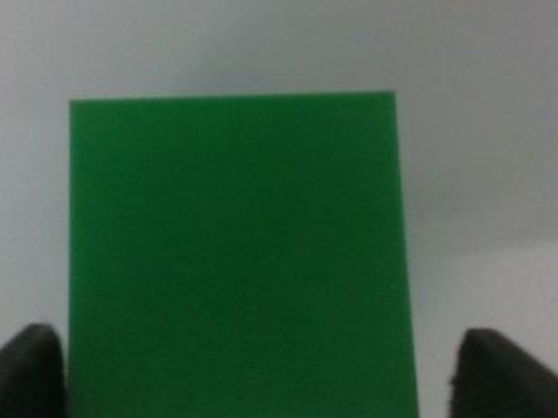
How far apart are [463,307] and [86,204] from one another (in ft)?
0.298

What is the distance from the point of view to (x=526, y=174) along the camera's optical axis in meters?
0.166

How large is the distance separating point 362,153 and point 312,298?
0.023 metres

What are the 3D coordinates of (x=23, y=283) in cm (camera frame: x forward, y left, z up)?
(15.5, 5.6, -1.6)

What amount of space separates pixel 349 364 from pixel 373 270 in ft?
0.046

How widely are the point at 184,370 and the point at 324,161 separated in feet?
0.122

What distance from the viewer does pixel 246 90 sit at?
0.162 metres

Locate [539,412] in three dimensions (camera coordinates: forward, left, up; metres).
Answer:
(0.093, -0.032, -0.025)

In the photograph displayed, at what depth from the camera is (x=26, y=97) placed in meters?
0.157

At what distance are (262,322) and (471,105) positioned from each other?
0.085 m

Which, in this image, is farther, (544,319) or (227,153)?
(544,319)

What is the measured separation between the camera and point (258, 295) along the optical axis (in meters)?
0.108

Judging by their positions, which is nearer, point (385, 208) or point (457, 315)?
point (385, 208)

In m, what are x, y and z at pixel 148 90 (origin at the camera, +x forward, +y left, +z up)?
(0.160, 0.029, 0.026)

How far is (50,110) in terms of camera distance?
0.158 m

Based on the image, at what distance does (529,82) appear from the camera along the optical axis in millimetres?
168

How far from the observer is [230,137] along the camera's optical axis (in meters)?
0.110

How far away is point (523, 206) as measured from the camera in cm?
16.6

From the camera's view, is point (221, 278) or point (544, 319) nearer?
point (221, 278)

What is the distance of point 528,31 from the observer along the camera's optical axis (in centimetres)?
16.9

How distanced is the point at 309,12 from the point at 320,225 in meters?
0.073
